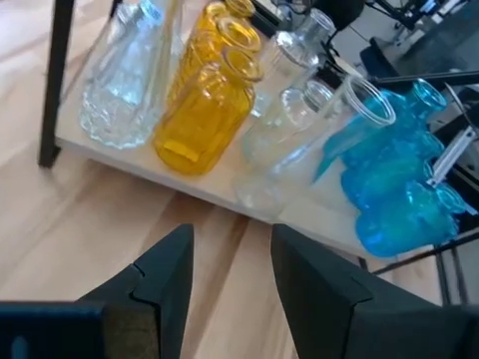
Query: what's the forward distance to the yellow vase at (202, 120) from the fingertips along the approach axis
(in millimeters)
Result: 168 millimetres
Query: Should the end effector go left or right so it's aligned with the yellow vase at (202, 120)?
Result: left
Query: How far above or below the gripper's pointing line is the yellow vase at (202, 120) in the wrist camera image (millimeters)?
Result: up 13 millimetres
